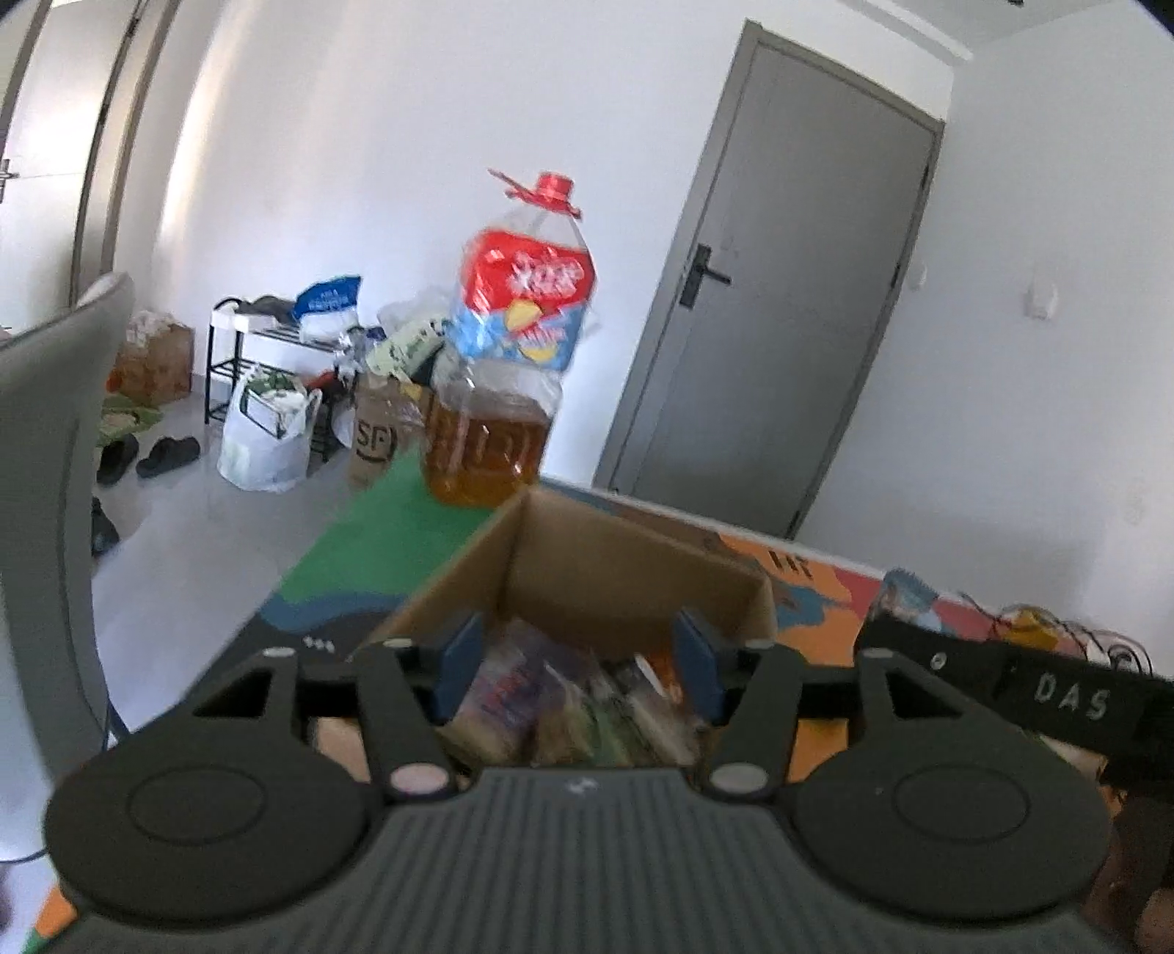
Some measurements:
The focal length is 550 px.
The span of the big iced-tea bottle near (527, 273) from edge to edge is 4.0 in.
